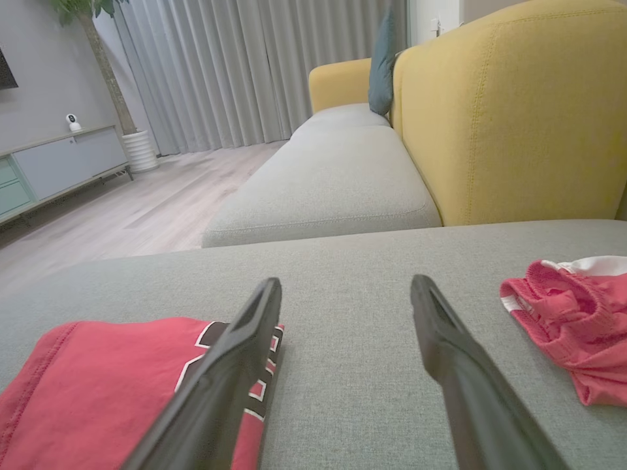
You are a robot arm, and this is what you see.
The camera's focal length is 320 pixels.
### Tell me if the spot at (x=535, y=326) is beyond 60cm from the camera. (yes/no)
no

### I need to know: is the spot at (x=396, y=81) nearer the camera than the spot at (x=268, y=246) is? (yes/no)
no

### distance camera the spot at (x=620, y=317)
Tell me briefly.
Roughly 21.5cm from the viewpoint.

### The spot at (x=321, y=38) nearer to the lens than the spot at (x=309, y=368)? (yes/no)
no

### What's the distance from my viewpoint to the spot at (x=39, y=83)? Answer in a sentence.
It's about 269.4cm away.

### How far is the spot at (x=620, y=317) to the spot at (x=535, y=326)? Answer in a sentence.
It's about 5.9cm.

